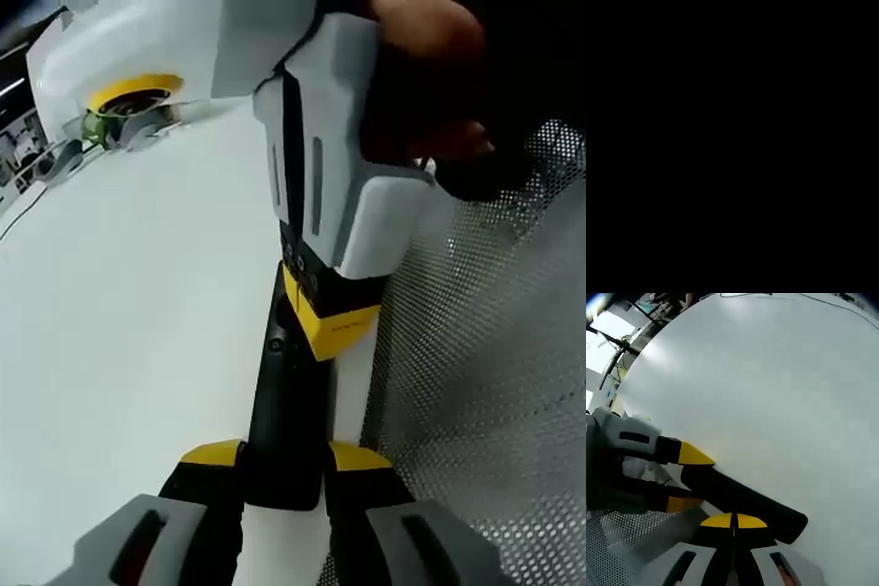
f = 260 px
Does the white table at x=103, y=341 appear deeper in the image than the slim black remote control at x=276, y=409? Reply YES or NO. YES
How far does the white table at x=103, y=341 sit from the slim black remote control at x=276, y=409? 142 mm
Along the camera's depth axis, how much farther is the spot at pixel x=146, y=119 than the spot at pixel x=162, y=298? 210 mm
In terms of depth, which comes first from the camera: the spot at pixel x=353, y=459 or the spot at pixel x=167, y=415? The spot at pixel x=353, y=459
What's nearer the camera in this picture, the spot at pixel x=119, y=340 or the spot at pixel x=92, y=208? The spot at pixel x=119, y=340
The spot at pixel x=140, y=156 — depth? 373 mm
